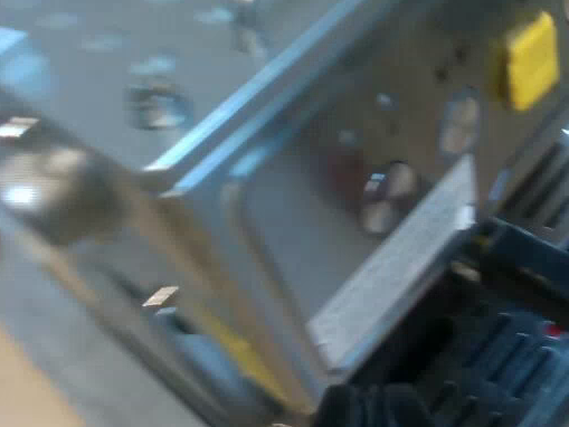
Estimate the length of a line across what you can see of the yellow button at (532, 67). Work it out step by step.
Physical size ~ 2.3 cm
Edge pixels: (529, 25), (535, 103)
Size in pixels = sqrt((535 - 529)**2 + (103 - 25)**2) = 78 px
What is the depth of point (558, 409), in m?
0.367
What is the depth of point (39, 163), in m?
0.175
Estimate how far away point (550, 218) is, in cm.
43.5
